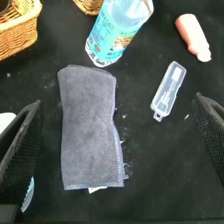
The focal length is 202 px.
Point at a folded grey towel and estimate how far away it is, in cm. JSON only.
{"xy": [90, 127], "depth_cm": 28.7}
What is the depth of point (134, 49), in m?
0.405
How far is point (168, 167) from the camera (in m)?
0.334
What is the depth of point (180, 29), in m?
0.458
